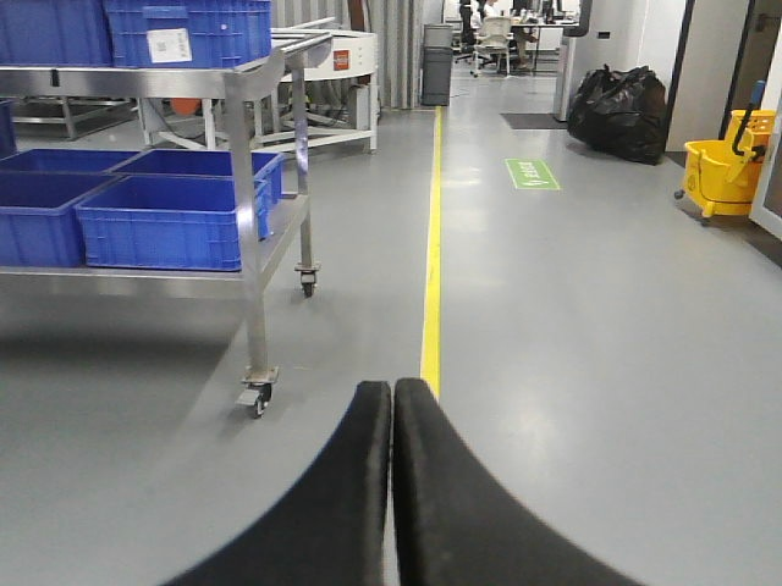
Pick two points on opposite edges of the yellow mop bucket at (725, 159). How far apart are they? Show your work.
True size ~ 51.6 cm
Edge pixels: (714, 217), (735, 110)
Size in pixels = sqrt((735 - 714)**2 + (217 - 110)**2) = 109 px
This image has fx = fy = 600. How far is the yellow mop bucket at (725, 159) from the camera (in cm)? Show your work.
Depth = focal length * true size / size in pixels = 600 * 51.6 / 109 = 284.0 cm
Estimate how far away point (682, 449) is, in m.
1.534
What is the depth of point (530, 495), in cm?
138.9
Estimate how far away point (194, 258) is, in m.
1.573
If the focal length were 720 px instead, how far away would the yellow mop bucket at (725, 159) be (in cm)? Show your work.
Depth = focal length * true size / size in pixels = 720 * 51.6 / 109 = 340.8 cm
